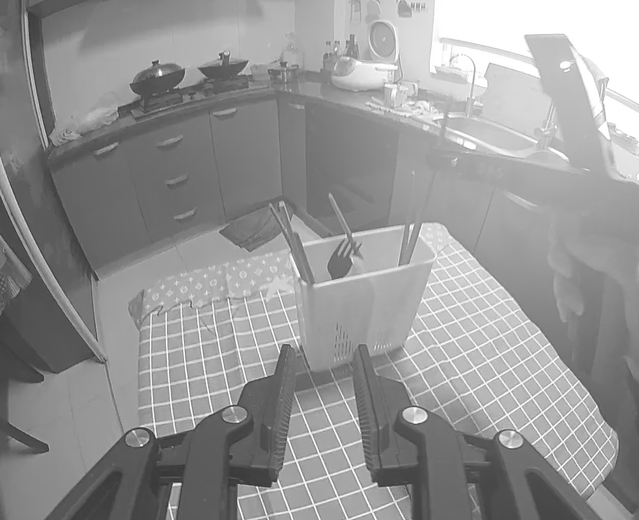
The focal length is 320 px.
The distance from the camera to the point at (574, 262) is 0.149 m.
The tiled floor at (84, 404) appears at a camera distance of 0.961 m.
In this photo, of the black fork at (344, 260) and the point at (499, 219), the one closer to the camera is the black fork at (344, 260).
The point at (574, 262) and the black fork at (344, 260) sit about 0.234 m from each other.
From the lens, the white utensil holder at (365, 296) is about 0.304 m away.
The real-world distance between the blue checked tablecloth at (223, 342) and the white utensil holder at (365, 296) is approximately 0.223 m.
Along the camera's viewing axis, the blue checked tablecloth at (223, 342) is 0.414 m out.
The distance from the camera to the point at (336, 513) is 0.245 m.
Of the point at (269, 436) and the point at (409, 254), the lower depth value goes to the point at (269, 436).
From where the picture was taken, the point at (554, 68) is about 0.110 m away.
